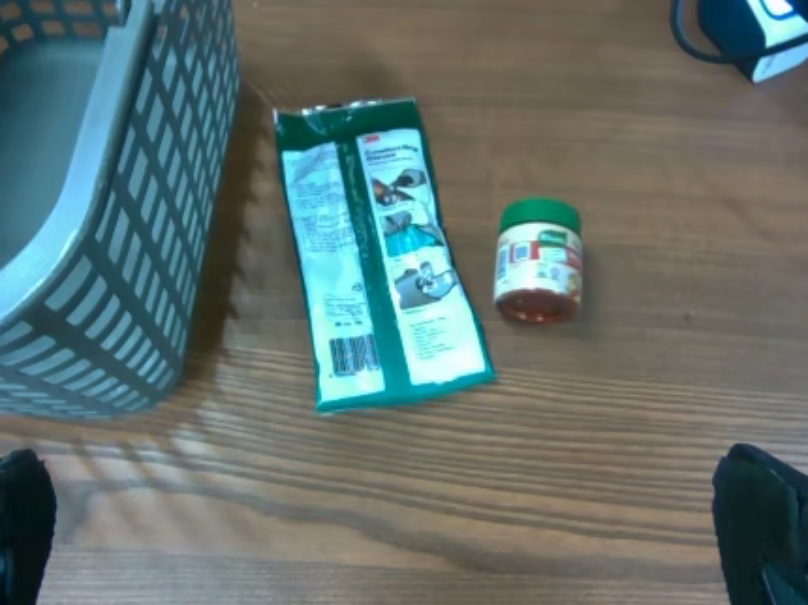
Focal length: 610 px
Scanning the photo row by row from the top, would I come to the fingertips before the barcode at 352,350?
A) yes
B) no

B)

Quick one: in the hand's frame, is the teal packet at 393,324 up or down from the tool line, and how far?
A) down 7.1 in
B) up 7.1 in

A)

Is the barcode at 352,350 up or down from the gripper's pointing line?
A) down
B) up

A)

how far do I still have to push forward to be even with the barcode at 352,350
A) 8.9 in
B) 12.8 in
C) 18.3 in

B)

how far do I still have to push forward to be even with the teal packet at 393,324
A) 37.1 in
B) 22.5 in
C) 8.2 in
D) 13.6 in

D)

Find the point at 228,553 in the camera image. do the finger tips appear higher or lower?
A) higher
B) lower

A)

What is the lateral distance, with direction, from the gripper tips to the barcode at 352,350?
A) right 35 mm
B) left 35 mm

B)

